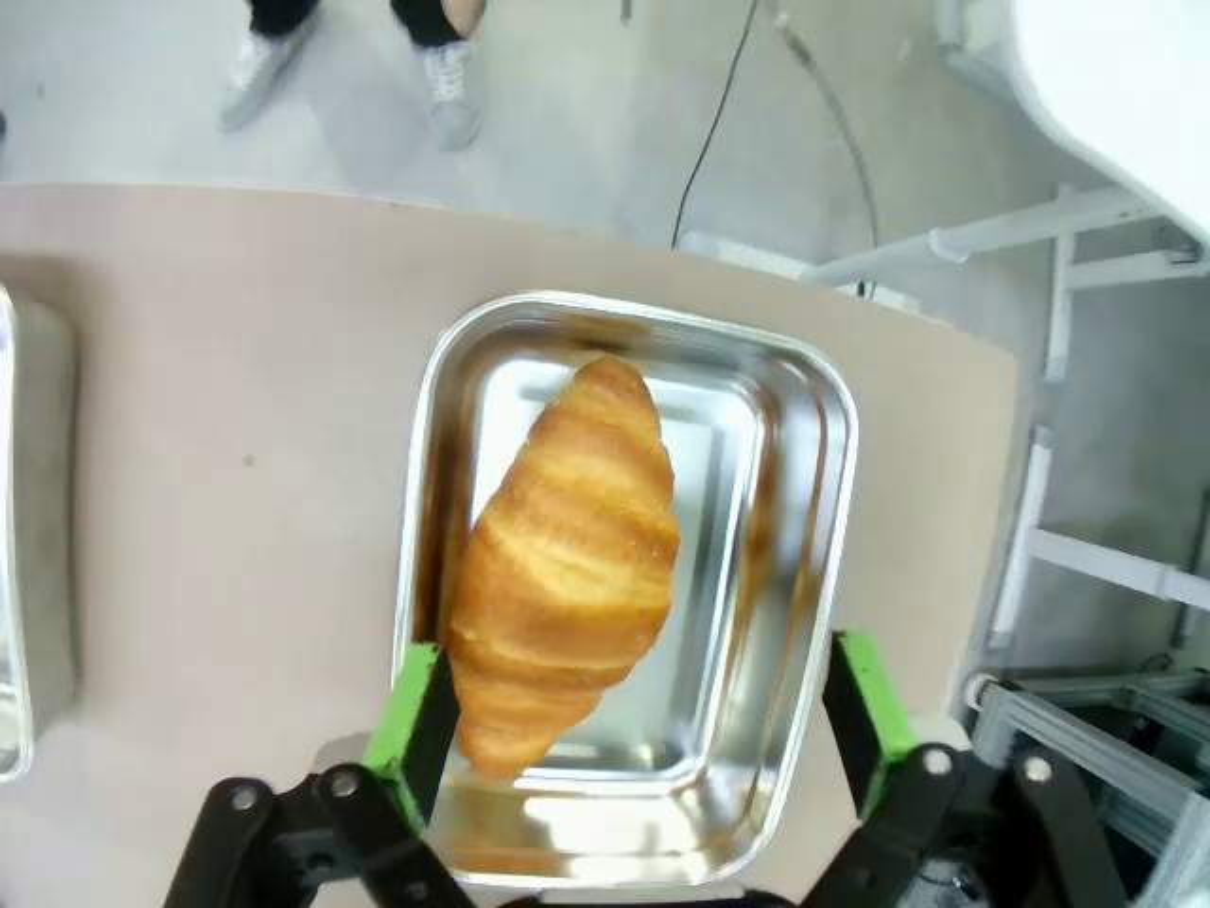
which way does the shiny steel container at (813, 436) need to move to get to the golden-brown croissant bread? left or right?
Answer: Left
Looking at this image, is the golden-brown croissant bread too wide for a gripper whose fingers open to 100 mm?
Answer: No
